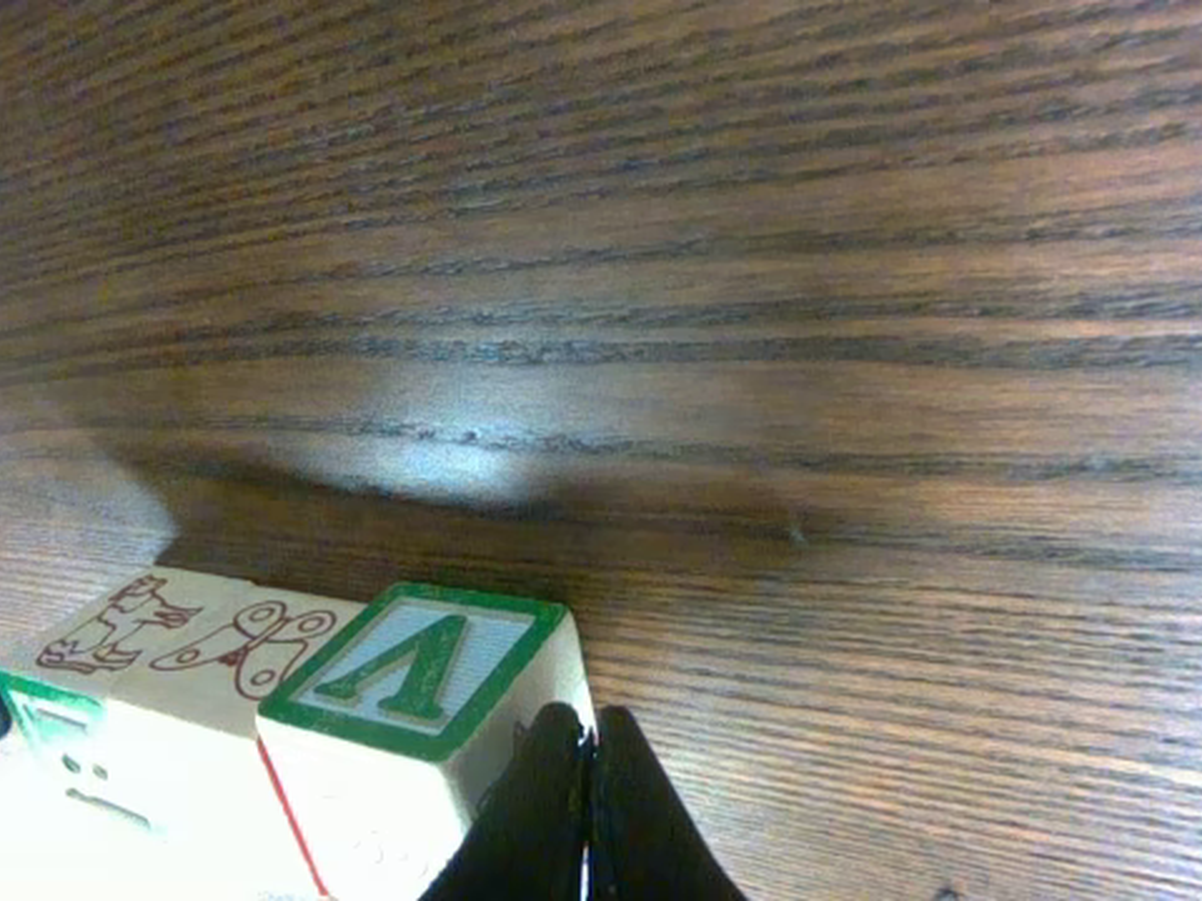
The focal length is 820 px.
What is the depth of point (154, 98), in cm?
10.2
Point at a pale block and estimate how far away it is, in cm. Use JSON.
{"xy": [396, 722], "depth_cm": 9.0}
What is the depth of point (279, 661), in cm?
11.2
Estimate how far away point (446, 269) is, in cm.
9.3
